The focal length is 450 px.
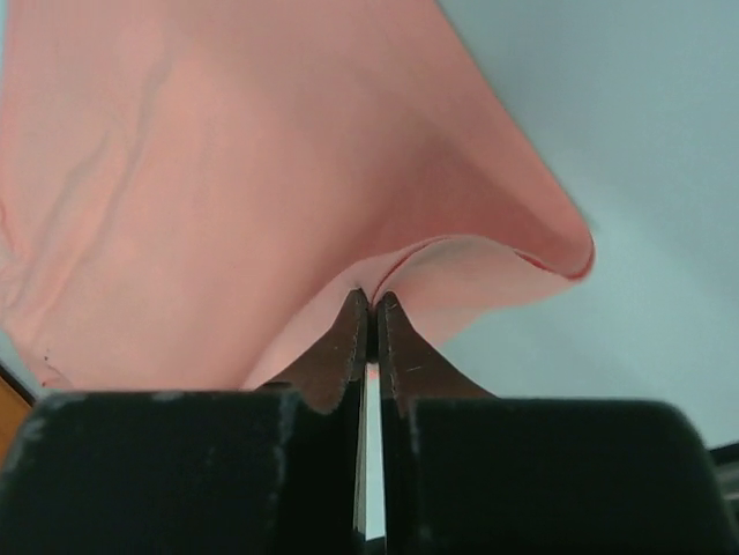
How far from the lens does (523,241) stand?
0.234 metres

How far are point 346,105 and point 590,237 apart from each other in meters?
0.143

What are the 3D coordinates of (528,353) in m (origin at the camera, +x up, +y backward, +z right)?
(-0.052, -0.260, 0.090)

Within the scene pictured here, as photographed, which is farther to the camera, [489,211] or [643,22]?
[489,211]

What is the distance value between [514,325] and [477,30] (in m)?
0.157

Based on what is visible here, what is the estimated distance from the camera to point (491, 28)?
0.641 feet

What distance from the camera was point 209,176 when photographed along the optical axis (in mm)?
294

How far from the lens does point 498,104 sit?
0.206 meters

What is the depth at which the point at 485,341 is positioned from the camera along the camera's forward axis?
0.268 m

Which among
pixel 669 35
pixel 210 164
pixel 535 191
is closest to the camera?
pixel 669 35

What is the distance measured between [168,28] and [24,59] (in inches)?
6.39

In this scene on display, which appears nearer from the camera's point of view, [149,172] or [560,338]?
[560,338]

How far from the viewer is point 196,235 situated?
1.064 feet

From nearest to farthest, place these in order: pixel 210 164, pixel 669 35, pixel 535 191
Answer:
pixel 669 35
pixel 535 191
pixel 210 164

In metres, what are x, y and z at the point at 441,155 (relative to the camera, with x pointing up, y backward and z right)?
(0.057, -0.225, 0.032)

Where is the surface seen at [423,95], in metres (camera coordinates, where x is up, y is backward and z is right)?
(0.084, -0.215, 0.022)

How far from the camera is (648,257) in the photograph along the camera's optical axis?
0.687 feet

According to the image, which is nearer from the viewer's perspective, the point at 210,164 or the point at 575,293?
the point at 575,293

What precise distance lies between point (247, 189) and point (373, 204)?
90mm

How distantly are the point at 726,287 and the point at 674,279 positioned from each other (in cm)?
2.2

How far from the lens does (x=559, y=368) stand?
0.256 meters

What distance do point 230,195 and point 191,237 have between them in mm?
60

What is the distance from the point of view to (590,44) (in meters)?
0.183
